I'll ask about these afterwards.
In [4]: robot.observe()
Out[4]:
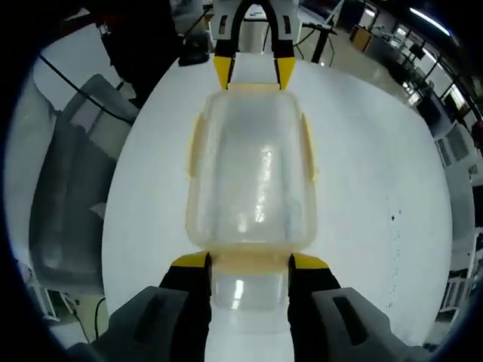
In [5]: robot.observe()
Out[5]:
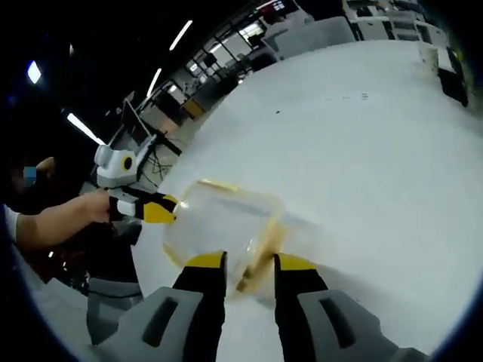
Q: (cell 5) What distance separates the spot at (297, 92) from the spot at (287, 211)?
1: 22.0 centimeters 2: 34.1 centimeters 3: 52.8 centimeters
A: 2: 34.1 centimeters
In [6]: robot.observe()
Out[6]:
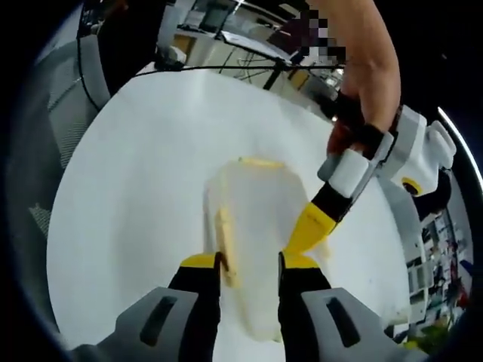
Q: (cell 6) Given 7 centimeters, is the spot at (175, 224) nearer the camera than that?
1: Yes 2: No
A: 2: No
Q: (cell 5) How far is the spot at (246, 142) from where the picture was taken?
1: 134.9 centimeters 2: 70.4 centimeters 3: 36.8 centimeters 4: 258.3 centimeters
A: 3: 36.8 centimeters
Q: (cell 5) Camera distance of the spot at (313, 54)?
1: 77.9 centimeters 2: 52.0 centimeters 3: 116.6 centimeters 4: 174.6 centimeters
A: 2: 52.0 centimeters
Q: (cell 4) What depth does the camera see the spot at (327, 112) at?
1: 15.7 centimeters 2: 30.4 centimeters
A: 2: 30.4 centimeters
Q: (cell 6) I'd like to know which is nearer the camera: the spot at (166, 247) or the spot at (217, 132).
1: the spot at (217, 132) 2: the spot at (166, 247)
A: 2: the spot at (166, 247)
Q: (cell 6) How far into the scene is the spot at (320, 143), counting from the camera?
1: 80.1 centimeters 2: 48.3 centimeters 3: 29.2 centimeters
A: 2: 48.3 centimeters
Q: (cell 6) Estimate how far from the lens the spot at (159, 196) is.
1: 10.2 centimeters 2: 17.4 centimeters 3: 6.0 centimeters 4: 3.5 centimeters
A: 2: 17.4 centimeters
